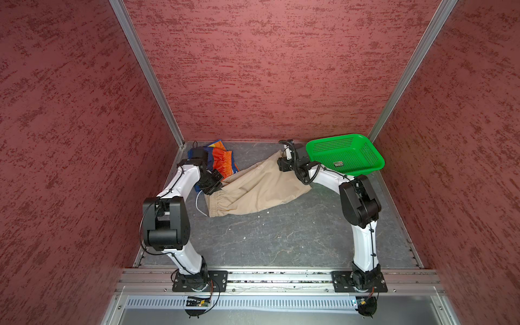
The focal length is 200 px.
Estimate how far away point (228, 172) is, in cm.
102.9
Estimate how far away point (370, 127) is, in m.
1.20
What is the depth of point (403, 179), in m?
0.97
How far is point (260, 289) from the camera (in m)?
0.74
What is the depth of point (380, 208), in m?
0.57
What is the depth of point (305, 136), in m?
1.23
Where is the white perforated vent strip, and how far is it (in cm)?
(241, 304), 71.3 cm
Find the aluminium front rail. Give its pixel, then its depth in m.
(428, 281), 0.776 m
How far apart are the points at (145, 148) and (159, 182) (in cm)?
20.8
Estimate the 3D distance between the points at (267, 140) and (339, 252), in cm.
74.3
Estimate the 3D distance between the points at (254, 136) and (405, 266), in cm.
97.3
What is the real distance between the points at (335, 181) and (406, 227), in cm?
61.8
